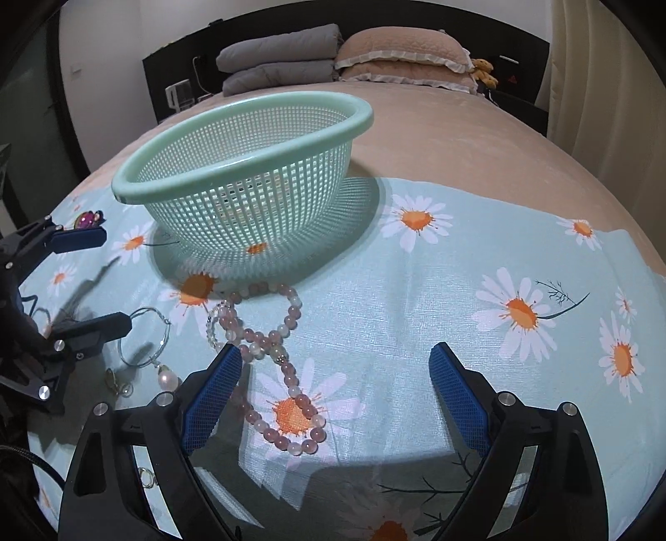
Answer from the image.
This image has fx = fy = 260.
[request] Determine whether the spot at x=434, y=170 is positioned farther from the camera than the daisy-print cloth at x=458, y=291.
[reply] yes
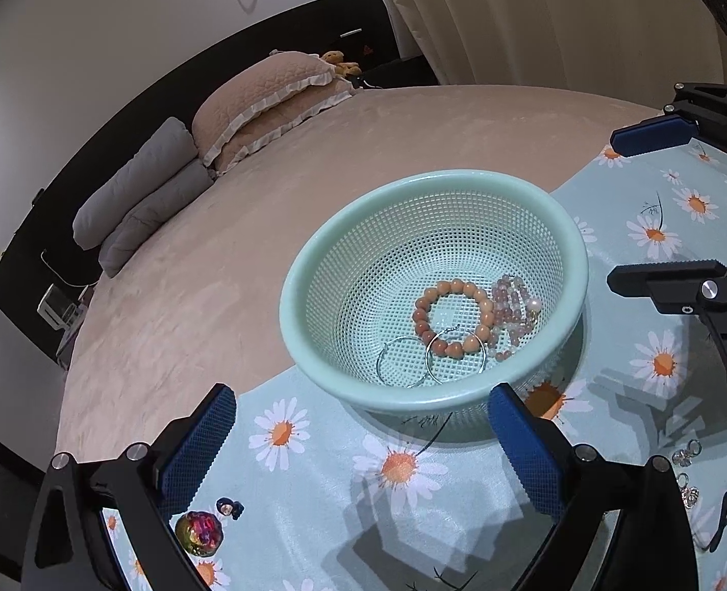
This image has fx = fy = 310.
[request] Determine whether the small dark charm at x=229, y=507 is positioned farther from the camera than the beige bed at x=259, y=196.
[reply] no
